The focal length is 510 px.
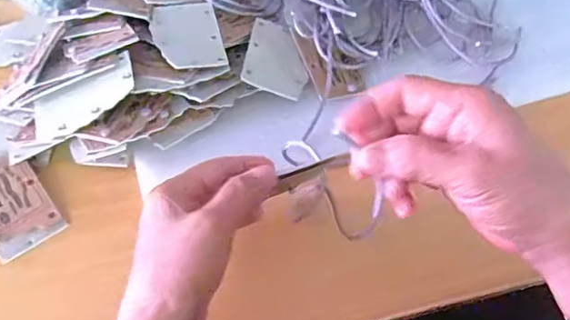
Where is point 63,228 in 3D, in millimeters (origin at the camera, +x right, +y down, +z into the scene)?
(-165, 51, 378)

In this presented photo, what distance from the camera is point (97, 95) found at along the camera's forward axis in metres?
0.386

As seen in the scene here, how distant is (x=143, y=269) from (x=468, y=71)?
330 millimetres

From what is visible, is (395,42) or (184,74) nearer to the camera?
(184,74)

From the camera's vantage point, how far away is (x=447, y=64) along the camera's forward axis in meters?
0.454

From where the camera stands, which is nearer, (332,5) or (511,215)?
(511,215)

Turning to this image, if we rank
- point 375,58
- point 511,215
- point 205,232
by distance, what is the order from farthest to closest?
point 375,58
point 205,232
point 511,215

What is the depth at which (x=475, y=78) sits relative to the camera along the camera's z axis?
1.474 feet

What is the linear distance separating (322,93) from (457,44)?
0.139 metres

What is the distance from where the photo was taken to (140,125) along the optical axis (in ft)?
1.274

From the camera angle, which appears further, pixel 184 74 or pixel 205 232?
pixel 184 74

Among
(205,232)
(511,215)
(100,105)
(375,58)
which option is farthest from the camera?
(375,58)

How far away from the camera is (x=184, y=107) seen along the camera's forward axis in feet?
1.324

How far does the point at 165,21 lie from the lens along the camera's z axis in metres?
0.439

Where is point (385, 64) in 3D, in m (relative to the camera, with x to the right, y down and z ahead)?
(0.088, -0.084, 0.447)

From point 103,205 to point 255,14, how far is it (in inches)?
8.73

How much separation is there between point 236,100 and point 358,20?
15.0 cm

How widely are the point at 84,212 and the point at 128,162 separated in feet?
0.165

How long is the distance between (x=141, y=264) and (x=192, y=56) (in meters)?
0.198

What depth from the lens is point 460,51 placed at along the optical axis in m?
0.461

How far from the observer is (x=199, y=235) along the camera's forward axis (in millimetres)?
274

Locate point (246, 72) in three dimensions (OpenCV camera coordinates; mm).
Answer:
(-32, -73, 424)

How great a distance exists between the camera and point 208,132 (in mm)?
409
